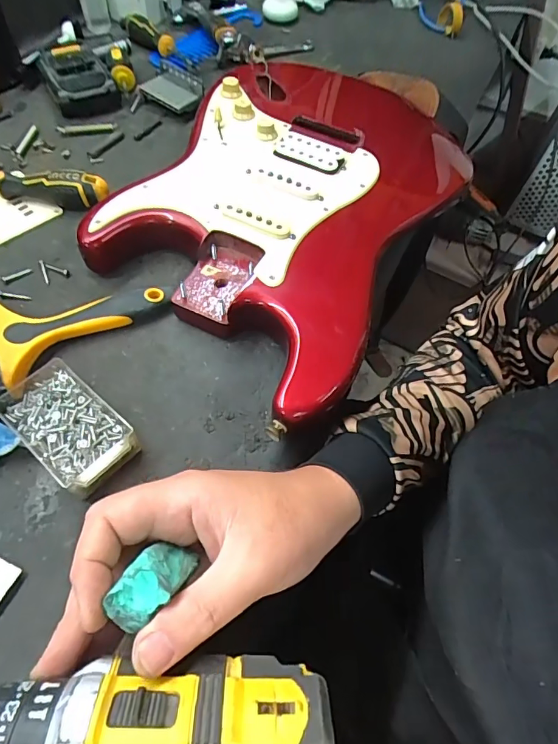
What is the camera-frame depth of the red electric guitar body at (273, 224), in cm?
43.8
